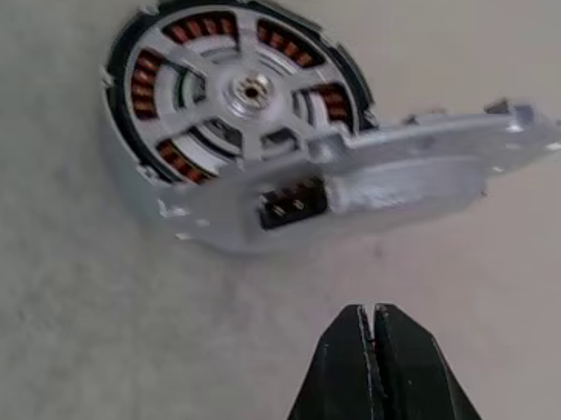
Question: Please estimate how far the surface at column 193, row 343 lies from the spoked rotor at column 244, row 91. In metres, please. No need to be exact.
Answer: About 0.07 m.

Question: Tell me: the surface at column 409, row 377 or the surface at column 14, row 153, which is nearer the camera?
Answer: The surface at column 409, row 377.

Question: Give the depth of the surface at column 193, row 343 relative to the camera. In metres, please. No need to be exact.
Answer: About 0.16 m.

